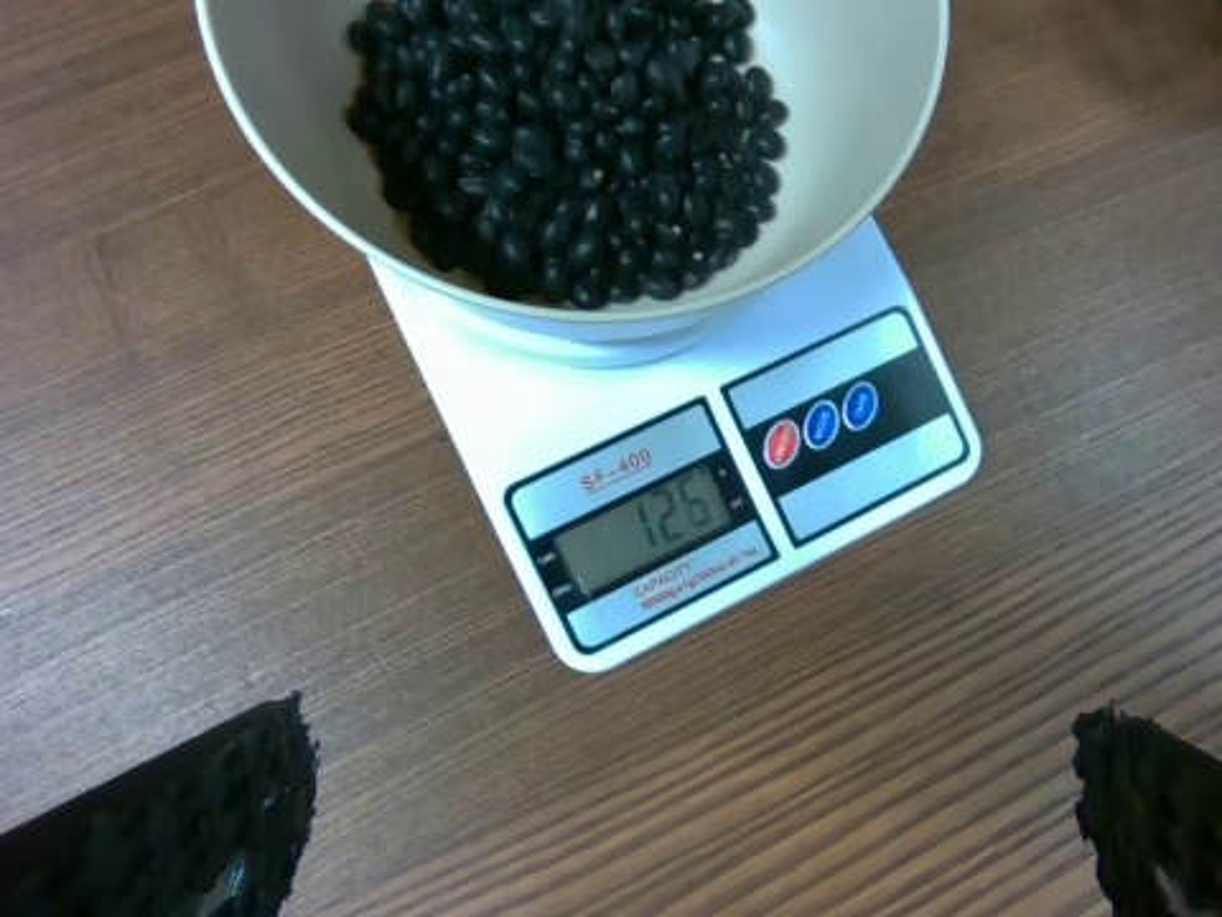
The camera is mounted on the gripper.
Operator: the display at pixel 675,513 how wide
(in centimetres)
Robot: About 2.0cm.
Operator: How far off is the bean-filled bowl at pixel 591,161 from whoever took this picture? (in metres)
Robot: Looks like 0.236m.
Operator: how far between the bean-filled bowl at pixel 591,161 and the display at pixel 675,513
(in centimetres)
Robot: 10.6cm
